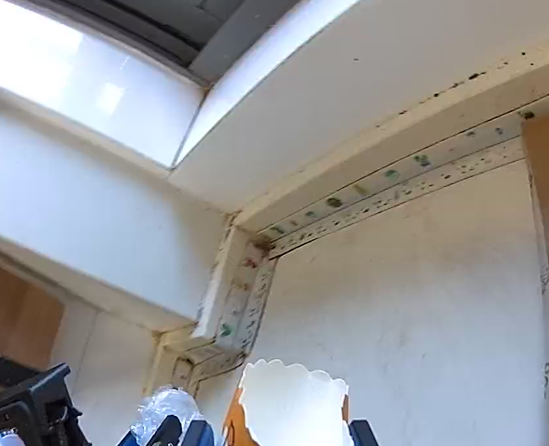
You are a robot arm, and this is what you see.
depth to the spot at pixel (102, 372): 32.4 centimetres.
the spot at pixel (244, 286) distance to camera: 33.0 centimetres.
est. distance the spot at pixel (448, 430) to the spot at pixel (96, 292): 27.4 centimetres.
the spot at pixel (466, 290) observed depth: 17.8 centimetres.
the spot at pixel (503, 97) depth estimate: 18.3 centimetres.
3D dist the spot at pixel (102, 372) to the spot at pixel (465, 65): 36.7 centimetres.
